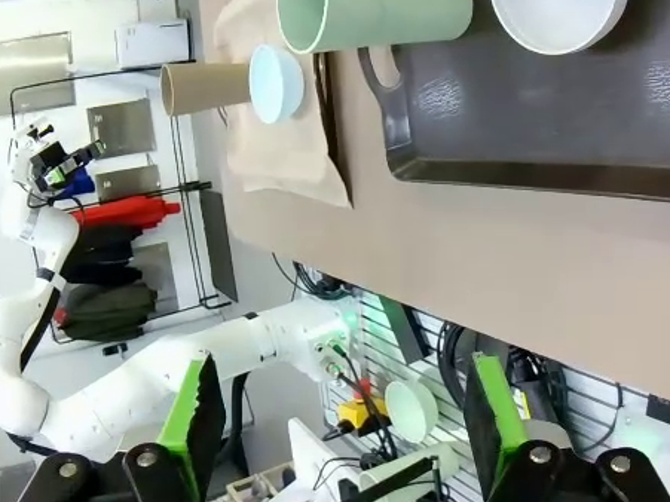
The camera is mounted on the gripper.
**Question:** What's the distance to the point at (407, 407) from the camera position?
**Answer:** About 90 cm.

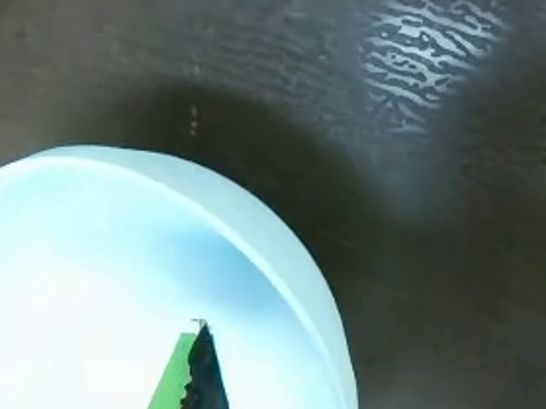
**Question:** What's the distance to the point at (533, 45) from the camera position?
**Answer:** About 16 cm.

